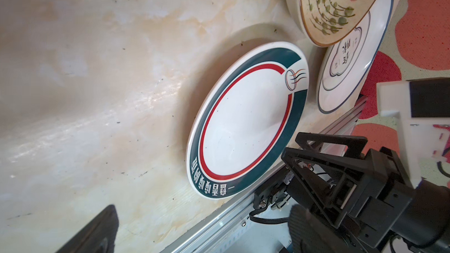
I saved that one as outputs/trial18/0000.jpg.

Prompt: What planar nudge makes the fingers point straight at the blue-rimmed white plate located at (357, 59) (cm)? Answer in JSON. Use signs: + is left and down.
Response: {"left_cm": -26.8, "down_cm": -1.2}

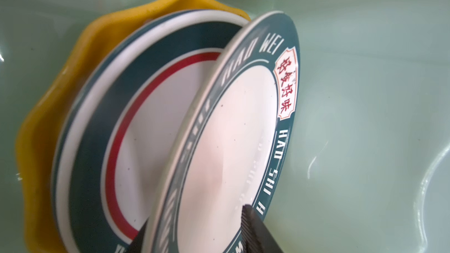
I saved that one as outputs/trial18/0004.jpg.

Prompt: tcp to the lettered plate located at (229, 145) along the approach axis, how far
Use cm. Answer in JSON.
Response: {"answer_cm": 4.1}

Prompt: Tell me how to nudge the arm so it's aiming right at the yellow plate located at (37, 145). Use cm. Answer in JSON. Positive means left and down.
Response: {"left_cm": 6.8, "down_cm": -4.0}

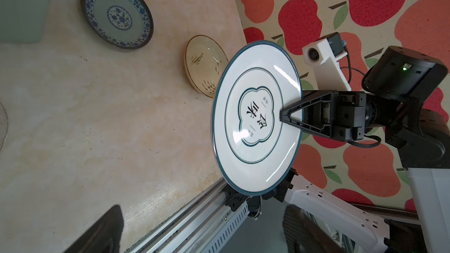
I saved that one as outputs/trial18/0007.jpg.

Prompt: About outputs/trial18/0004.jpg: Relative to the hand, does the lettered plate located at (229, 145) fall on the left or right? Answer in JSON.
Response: {"answer": "right"}

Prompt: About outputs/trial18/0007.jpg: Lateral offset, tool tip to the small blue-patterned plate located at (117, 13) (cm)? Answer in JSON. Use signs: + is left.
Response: {"left_cm": 18.8}

